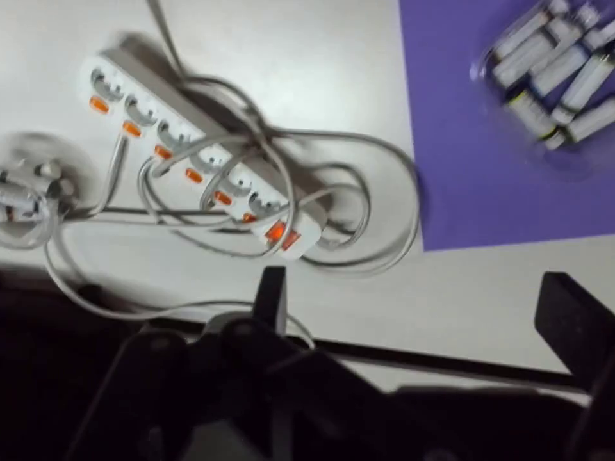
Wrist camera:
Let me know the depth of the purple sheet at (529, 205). approximately 558 millimetres
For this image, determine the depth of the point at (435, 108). approximately 520 millimetres
